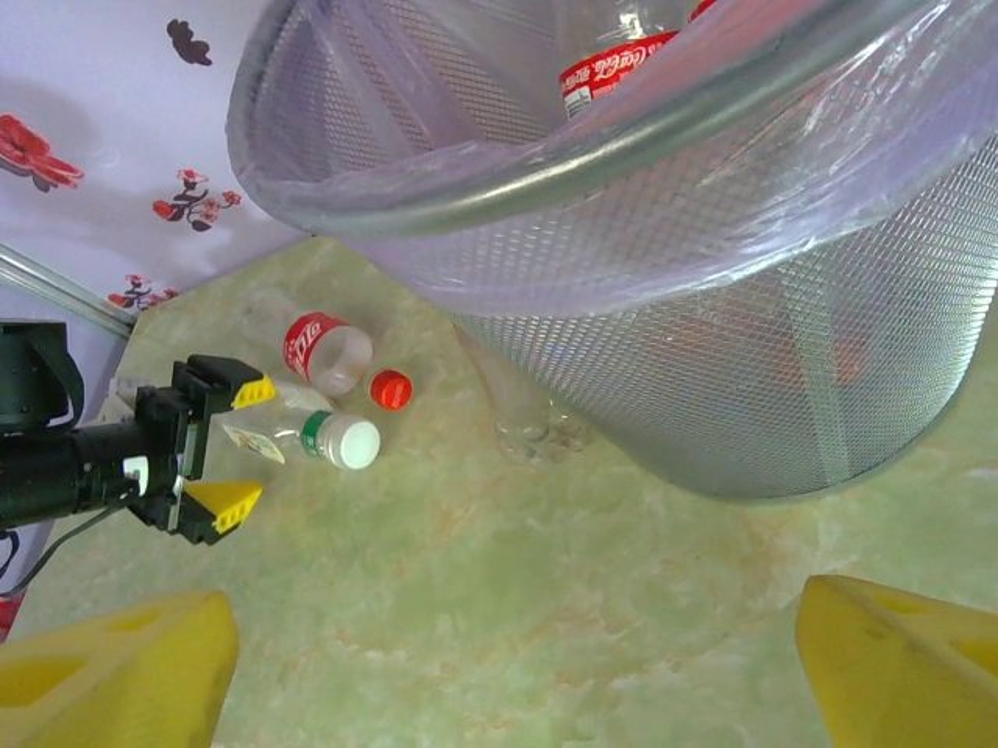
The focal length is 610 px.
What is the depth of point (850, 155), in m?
0.112
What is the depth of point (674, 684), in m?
0.311
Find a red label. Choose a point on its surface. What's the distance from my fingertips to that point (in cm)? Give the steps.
Where the fingertips would meet: at (514, 612), depth ≈ 9.3 cm
Red label: at (303, 335), depth ≈ 51.4 cm
Ahead = object depth − fingertip depth = 51.4 − 9.3 = 42.1 cm
Right of the fingertips ≈ -17.1 cm
Down from the fingertips ≈ -7.0 cm
Straight-line distance = √(ahead² + right² + down²) = √(42.1² + (-17.1)² + (-7.0)²) = 46.0 cm
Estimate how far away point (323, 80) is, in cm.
24.3
